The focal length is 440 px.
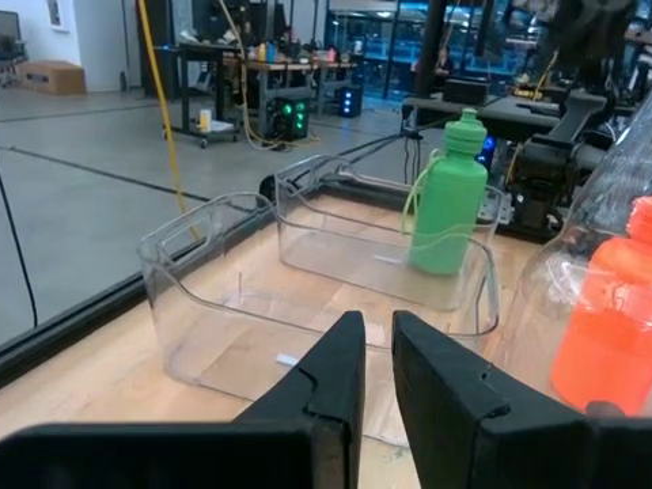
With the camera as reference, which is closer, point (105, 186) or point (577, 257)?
point (577, 257)

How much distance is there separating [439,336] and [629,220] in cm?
14.4

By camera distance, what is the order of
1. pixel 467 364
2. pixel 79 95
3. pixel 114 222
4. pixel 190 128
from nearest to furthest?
pixel 467 364 → pixel 114 222 → pixel 190 128 → pixel 79 95

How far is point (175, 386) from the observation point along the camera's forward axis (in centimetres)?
33.8

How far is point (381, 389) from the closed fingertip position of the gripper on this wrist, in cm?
26.6

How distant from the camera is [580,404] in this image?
21.5cm

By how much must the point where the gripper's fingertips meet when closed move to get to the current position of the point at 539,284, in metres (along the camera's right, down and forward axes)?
(0.095, 0.000, 0.108)

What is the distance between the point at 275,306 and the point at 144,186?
10.088ft

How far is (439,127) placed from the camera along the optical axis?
1158mm

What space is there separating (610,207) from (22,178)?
12.253 feet

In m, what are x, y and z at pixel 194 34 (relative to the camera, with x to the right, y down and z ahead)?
(-1.250, -2.004, 4.226)

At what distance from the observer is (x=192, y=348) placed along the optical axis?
331 mm

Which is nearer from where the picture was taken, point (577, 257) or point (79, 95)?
point (577, 257)

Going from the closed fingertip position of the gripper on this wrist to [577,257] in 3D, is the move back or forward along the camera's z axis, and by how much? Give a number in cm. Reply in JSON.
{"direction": "forward", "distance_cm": 9.1}

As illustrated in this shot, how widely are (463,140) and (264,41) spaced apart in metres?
4.624

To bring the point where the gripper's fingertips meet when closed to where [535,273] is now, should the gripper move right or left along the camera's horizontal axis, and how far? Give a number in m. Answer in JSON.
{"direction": "right", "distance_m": 0.095}

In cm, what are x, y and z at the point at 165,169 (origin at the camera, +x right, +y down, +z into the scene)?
(-130.4, -61.1, 359.5)

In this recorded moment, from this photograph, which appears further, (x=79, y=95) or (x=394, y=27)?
(x=79, y=95)

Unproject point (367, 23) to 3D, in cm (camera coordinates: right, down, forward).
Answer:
(47.4, -251.9, 501.9)

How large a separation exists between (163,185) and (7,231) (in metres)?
1.062

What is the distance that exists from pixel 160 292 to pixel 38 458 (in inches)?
11.46

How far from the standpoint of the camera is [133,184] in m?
3.248

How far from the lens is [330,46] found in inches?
202.34

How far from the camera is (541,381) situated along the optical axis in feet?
0.743

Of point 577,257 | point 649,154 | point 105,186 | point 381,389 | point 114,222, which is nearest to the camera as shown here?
point 649,154

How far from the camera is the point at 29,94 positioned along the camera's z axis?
216.32 inches

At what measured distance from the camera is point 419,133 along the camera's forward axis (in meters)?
1.224
